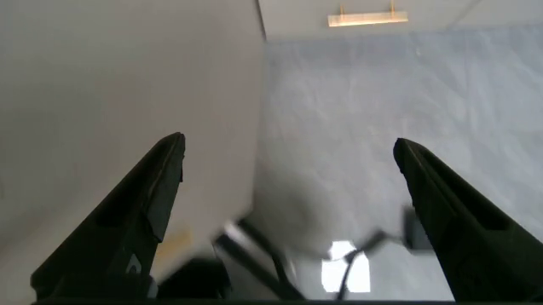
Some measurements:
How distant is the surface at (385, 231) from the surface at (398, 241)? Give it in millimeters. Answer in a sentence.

The distance from the surface at (398, 241) to the surface at (385, 231) is 40 millimeters.

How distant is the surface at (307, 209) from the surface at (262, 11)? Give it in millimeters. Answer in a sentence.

The distance from the surface at (262, 11) to the surface at (307, 209) is 483 millimeters.

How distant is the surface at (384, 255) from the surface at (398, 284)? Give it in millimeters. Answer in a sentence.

The distance from the surface at (398, 284) to the surface at (384, 255) is 78 millimeters.

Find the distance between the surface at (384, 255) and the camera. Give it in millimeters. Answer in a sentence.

The distance between the lens and the surface at (384, 255) is 706 millimeters.

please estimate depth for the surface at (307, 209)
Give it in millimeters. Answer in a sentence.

The z-distance from the camera to the surface at (307, 209) is 734 millimeters.

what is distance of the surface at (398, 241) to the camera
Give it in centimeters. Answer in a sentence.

From the lens, the surface at (398, 241) is about 70.6 centimeters away.

